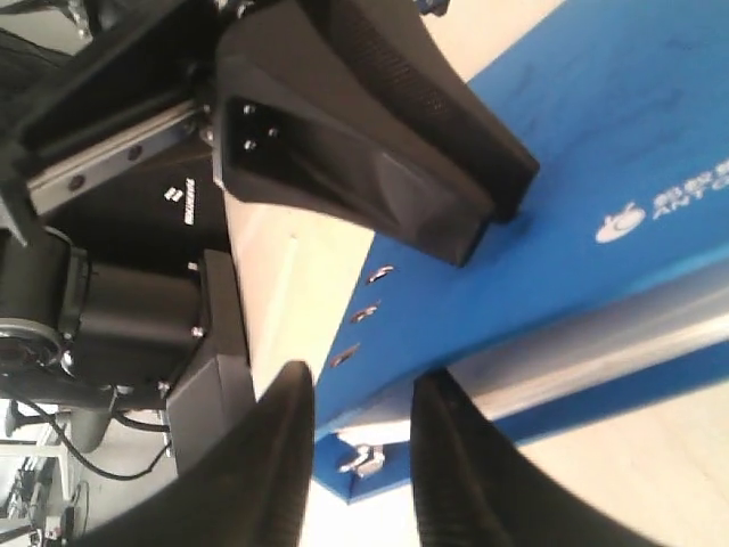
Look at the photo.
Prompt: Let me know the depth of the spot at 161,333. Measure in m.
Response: 0.422 m

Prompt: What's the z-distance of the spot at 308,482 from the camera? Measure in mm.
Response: 112 mm

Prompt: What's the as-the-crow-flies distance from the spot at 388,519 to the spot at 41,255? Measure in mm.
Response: 294 mm

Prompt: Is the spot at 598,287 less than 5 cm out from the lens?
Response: no

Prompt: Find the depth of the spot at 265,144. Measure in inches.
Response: 6.0 in

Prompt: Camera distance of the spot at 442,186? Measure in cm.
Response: 11.0 cm

